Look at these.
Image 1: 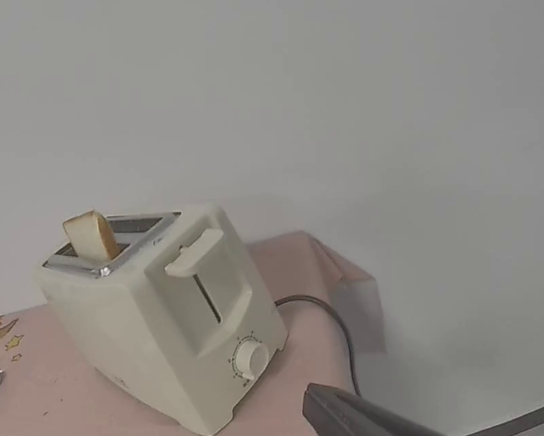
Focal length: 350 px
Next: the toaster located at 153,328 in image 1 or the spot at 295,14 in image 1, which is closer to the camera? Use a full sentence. The toaster located at 153,328 in image 1 and the spot at 295,14 in image 1 differ in depth, and the closer of them is the toaster located at 153,328 in image 1.
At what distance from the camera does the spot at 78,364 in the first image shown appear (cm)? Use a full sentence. The depth of the spot at 78,364 in the first image shown is 39.0 cm.
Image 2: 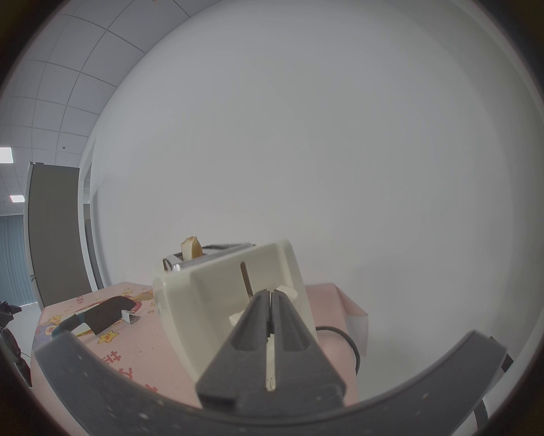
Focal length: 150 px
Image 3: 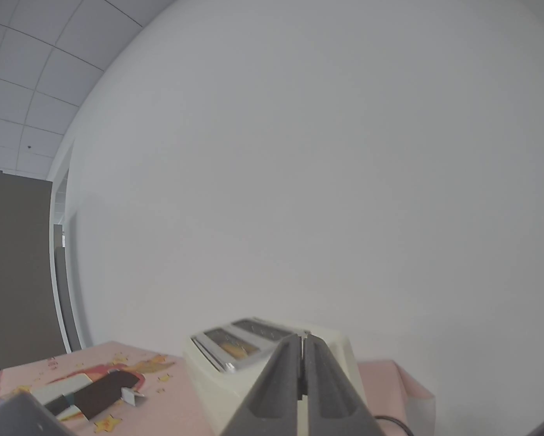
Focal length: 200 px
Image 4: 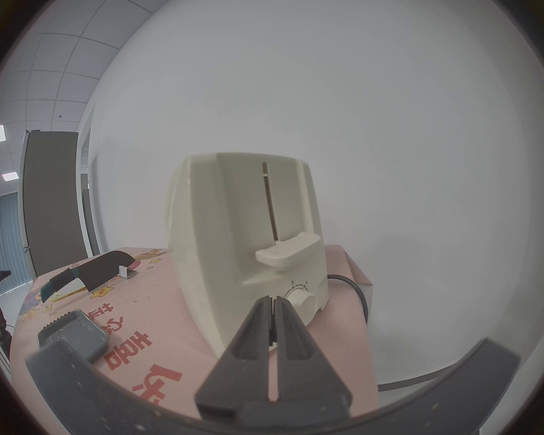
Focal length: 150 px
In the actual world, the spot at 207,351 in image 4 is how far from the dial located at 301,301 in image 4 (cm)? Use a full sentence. The Euclidean distance from the spot at 207,351 in image 4 to the dial located at 301,301 in image 4 measures 10.4 cm.
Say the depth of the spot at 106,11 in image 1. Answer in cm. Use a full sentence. The spot at 106,11 in image 1 is at a depth of 38.1 cm.
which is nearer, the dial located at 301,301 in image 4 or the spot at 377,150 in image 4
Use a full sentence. Of the dial located at 301,301 in image 4 and the spot at 377,150 in image 4, the one in front from the camera's view is the dial located at 301,301 in image 4.
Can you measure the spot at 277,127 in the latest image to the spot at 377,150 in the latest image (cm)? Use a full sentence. The Euclidean distance from the spot at 277,127 in the latest image to the spot at 377,150 in the latest image measures 23.3 cm.
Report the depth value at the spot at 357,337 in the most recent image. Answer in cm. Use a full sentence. The distance between the camera and the spot at 357,337 in the most recent image comes out to 9.9 cm.
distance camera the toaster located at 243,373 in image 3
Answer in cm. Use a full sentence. The toaster located at 243,373 in image 3 sits 13.9 cm from the camera.
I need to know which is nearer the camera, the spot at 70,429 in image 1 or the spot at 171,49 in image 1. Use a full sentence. Comparing the spot at 70,429 in image 1 with the spot at 171,49 in image 1, the nearer to the camera is the spot at 70,429 in image 1.
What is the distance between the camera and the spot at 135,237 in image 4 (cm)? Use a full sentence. Along the camera's viewing axis, the spot at 135,237 in image 4 is 69.2 cm out.
